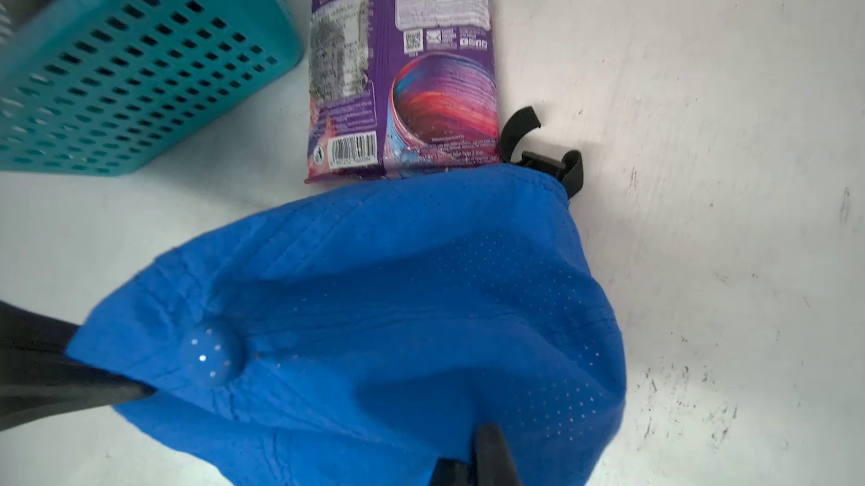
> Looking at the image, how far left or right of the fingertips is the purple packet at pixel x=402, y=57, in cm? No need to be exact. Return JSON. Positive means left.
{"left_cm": 3}
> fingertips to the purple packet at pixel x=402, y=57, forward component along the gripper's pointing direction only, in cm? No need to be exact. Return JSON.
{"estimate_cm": 16}
